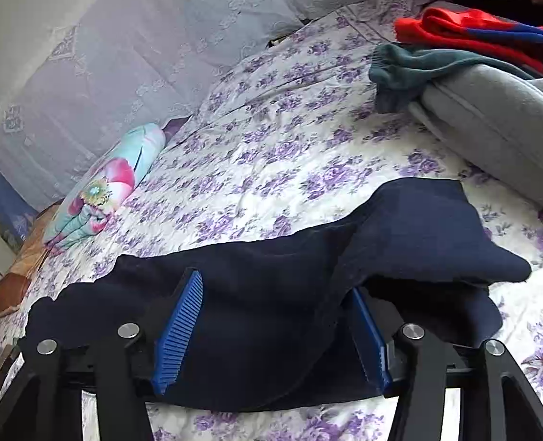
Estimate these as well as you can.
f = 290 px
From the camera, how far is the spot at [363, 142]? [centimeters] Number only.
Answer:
35.7
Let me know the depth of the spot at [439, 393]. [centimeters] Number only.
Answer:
5.2
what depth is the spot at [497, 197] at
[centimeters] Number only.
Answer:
18.1
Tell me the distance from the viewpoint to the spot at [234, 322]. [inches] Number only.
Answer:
8.4
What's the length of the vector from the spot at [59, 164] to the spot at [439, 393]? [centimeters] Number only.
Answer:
140.7
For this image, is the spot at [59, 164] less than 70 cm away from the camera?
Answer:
No.
